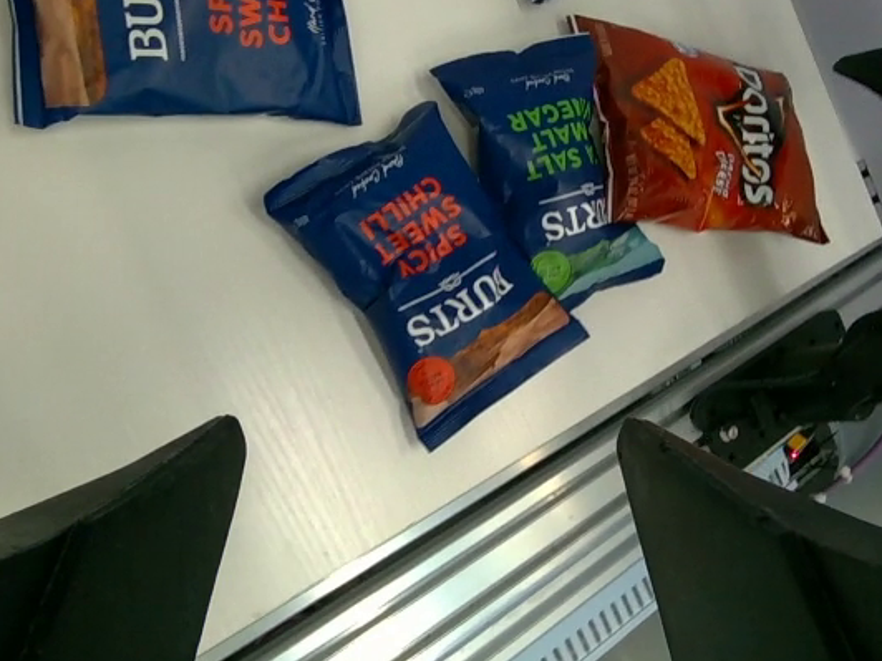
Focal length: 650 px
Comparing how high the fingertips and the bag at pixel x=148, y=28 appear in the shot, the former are lower.
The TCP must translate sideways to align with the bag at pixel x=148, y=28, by 6.1 inches to the left.
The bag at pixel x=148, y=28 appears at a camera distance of 13.3 inches.
